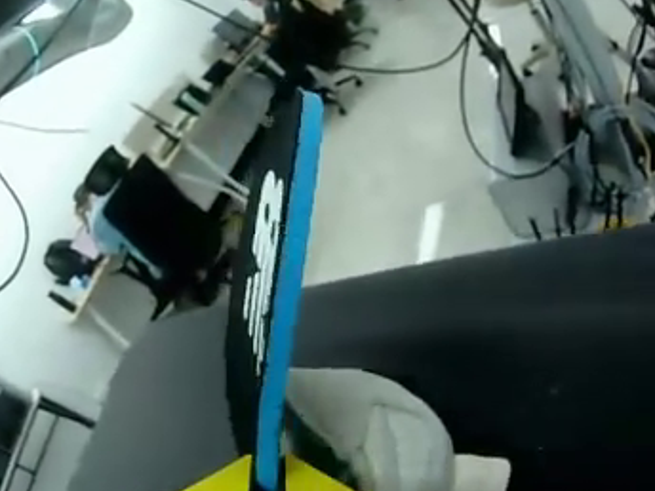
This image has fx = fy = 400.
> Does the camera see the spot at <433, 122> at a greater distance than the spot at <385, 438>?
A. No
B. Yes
B
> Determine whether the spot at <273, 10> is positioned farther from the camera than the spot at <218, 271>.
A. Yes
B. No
A
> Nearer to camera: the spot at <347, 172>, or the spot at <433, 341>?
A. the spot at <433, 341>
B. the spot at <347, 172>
A
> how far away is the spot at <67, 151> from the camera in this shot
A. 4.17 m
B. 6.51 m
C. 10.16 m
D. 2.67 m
D
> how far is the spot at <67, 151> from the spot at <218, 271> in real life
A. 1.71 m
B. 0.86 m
A
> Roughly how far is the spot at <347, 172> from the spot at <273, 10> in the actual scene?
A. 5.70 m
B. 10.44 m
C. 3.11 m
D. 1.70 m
D
